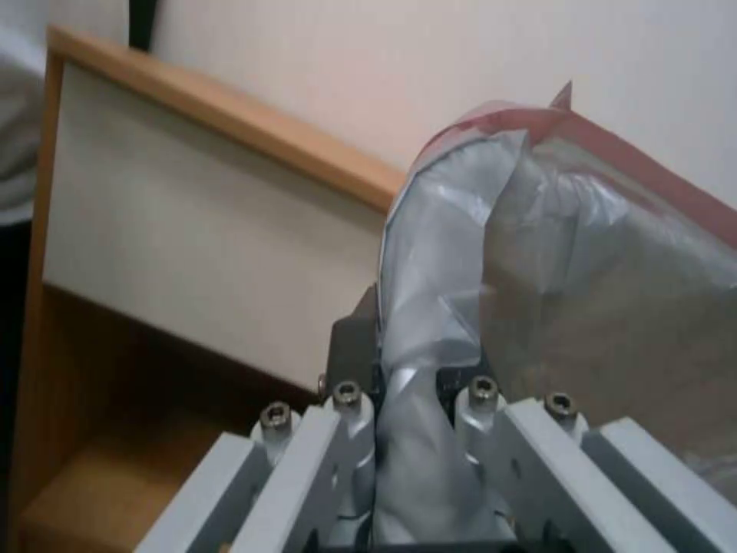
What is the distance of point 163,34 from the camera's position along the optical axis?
22.76 inches

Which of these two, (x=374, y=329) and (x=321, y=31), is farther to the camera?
(x=321, y=31)

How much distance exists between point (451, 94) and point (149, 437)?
1.950 ft

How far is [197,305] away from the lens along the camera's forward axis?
34.5 cm

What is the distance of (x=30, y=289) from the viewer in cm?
34.4

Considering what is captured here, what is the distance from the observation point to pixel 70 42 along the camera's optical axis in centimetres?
28.5

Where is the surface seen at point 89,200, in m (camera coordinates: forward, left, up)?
(0.325, 0.243, 0.052)

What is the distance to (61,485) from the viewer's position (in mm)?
447

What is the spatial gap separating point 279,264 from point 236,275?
0.041m

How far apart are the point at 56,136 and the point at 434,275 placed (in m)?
0.357

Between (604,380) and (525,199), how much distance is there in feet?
0.201

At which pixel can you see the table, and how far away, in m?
(223, 116), 0.286 m

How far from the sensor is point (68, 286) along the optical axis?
34.4 cm

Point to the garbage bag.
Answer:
(553, 254)

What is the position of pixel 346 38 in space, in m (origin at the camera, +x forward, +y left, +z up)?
(0.573, 0.032, 0.278)

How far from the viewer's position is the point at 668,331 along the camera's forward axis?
129mm

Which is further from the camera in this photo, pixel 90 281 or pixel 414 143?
pixel 414 143

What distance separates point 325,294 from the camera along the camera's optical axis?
33.3 centimetres

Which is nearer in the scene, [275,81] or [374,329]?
[374,329]
